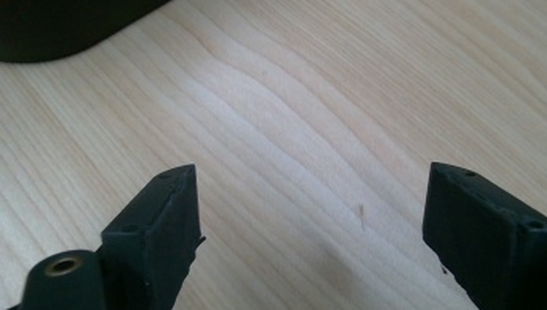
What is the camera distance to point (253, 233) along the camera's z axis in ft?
0.42

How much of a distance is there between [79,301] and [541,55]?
0.24 meters

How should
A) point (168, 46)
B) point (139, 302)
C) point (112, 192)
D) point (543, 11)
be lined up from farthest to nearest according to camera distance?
point (543, 11) > point (168, 46) > point (112, 192) > point (139, 302)

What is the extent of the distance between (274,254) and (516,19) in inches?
7.95

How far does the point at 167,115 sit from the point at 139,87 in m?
0.02

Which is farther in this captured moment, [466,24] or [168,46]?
[466,24]

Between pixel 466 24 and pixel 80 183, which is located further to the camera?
pixel 466 24

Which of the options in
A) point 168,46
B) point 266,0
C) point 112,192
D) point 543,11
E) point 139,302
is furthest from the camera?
point 543,11

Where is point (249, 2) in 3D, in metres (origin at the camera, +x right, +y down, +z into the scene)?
(-0.013, -0.079, 0.179)

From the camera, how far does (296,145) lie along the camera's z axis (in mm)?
147

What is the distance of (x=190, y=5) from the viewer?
173 mm

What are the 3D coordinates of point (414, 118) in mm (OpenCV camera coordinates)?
(67, -17, 161)

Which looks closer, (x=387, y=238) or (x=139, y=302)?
(x=139, y=302)

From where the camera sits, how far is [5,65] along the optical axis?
0.15 metres

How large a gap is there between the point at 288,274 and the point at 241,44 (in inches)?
4.24

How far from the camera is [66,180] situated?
12.9 cm

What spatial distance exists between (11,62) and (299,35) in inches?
5.02

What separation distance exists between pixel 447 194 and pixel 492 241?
0.058 feet

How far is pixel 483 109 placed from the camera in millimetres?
169

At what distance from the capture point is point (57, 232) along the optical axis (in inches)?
4.78

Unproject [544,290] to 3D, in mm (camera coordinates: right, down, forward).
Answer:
(53, 26, 64)

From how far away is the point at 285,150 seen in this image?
146 mm

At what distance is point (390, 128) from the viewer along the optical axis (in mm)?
157
